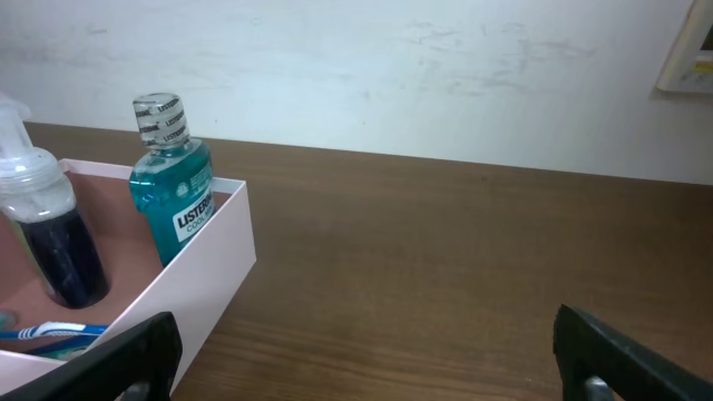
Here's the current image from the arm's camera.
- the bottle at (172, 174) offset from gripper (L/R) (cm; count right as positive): -13
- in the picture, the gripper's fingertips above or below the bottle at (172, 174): below
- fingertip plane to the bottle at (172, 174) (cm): 17
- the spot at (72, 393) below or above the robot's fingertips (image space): below
